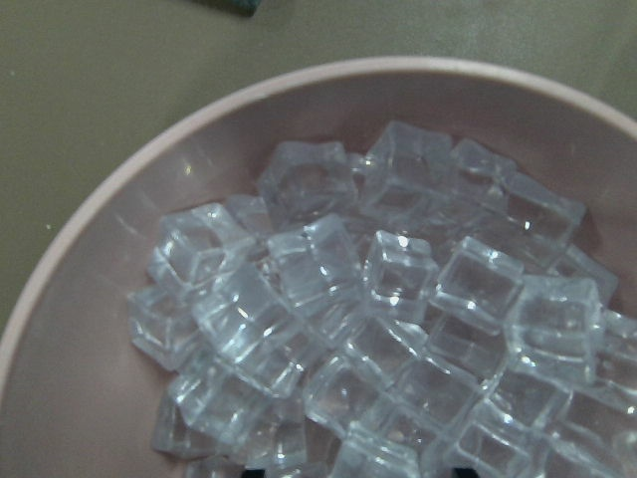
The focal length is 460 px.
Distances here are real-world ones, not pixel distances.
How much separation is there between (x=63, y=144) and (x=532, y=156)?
0.188 m

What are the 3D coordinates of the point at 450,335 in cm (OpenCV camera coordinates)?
(4.4, 3.3, 15.6)

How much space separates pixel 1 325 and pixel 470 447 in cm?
19.9

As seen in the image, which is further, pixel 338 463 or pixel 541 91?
pixel 338 463

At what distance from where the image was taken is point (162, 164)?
112 mm

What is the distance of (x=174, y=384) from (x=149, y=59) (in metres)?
0.139

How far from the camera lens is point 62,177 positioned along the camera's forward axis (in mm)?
202

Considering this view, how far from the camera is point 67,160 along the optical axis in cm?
20.2

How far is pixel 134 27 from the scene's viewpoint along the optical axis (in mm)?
202

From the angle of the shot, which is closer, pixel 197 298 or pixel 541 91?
pixel 541 91

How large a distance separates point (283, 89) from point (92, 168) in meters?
0.127

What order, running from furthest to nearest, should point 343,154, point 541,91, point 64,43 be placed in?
point 64,43 > point 343,154 > point 541,91

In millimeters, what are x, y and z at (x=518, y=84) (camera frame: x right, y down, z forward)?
(47, -36, 109)

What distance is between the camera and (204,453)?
156 millimetres

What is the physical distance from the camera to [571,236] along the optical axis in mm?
149

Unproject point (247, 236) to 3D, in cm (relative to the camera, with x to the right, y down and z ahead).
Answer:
(-2.3, 0.0, 14.8)

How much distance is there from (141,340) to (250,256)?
0.042 meters

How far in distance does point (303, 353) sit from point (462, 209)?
71 millimetres

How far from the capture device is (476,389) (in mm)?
155

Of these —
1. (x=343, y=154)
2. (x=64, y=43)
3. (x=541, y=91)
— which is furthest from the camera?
(x=64, y=43)

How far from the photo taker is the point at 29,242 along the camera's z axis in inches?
7.93

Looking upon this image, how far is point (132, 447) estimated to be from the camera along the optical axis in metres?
0.143

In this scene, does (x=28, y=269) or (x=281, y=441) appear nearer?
(x=281, y=441)
